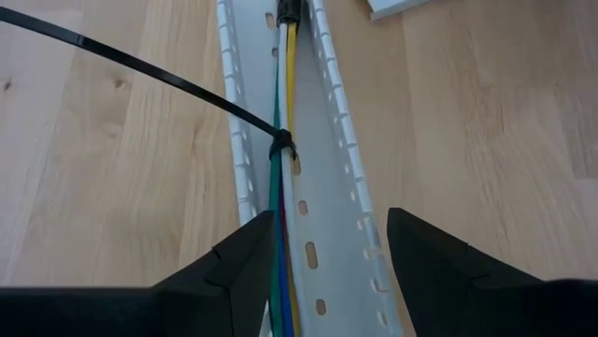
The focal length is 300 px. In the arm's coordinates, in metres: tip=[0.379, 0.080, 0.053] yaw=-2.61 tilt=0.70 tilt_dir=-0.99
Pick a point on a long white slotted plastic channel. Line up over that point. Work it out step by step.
Long white slotted plastic channel: at (348, 285)
Where the gripper would land: (325, 240)
Offset right in the image ~ 0.010 m
Offset up in the image ~ -0.021 m
Image right, in the arm's axes = (cos(yaw), sin(yaw)) = (cos(-2.61), sin(-2.61)) = (-0.862, -0.507)
Image up, in the arm's axes = (-sin(yaw), cos(yaw)) = (0.507, -0.862)
Move = offset right * image right + offset up * image up = 0.010 * (-0.862, -0.507) + (-0.021) * (0.507, -0.862) = (-0.019, 0.013) m
New position = tip + move = (0.379, 0.080) + (-0.019, 0.013) = (0.360, 0.093) m
Distance to move = sqrt((-0.019)**2 + 0.013**2) = 0.023 m
Lined up already (within 0.02 m)? 0.023 >= 0.02, so no
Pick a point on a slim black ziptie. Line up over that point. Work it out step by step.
Slim black ziptie: at (17, 19)
Where the gripper would land: (325, 240)
Offset right in the image ~ -0.094 m
Offset up in the image ~ 0.054 m
Image right, in the arm's axes = (cos(yaw), sin(yaw)) = (cos(-2.61), sin(-2.61)) = (-0.862, -0.507)
Image up, in the arm's axes = (-sin(yaw), cos(yaw)) = (0.507, -0.862)
Move = offset right * image right + offset up * image up = -0.094 * (-0.862, -0.507) + 0.054 * (0.507, -0.862) = (0.108, 0.001) m
New position = tip + move = (0.379, 0.080) + (0.108, 0.001) = (0.487, 0.081) m
Distance to move = sqrt(0.108**2 + 0.001**2) = 0.108 m
Lined up already (within 0.02 m)? 0.108 >= 0.02, so no
